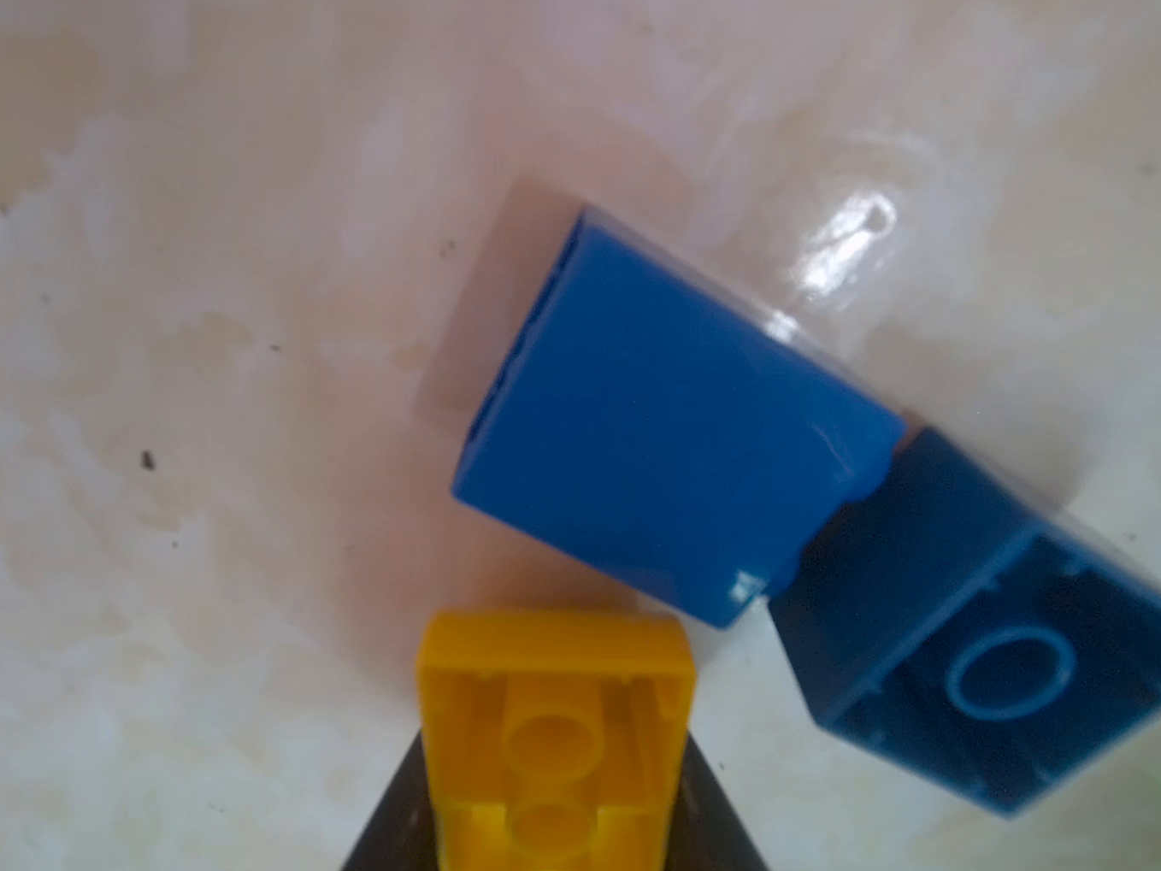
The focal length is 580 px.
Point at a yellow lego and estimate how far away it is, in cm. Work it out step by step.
Pixel: (570, 707)
Endpoints: (429, 782), (676, 782)
Apparent size = 676 − 429 = 247 px
True size ≈ 3.1 cm
Depth = focal length × true size / apparent size = 580 × 3.1 / 247 = 7.3 cm
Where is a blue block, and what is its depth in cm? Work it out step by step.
Pixel: (668, 444)
Endpoints: (512, 347), (830, 514)
Apparent size = √((830 − 512)² + (514 − 347)²) = 359 px
True size ≈ 4.0 cm
Depth = focal length × true size / apparent size = 580 × 4.0 / 359 = 6.5 cm
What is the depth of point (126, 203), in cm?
6.7
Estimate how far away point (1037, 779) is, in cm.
7.1
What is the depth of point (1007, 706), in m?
0.068
